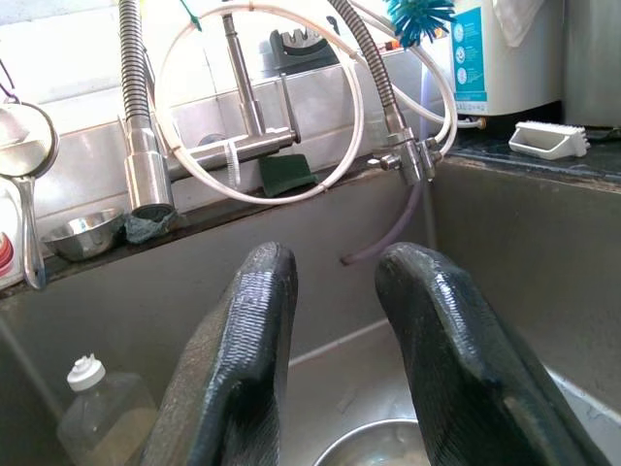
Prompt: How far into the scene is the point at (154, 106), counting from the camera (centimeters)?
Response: around 39.7 centimeters

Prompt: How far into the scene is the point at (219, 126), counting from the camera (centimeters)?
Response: around 45.7 centimeters

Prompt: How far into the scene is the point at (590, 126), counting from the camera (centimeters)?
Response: around 38.1 centimeters

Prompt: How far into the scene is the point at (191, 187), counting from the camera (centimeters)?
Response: around 44.4 centimeters

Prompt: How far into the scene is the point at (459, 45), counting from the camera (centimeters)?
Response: around 45.9 centimeters

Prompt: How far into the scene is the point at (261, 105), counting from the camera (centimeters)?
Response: around 44.9 centimeters

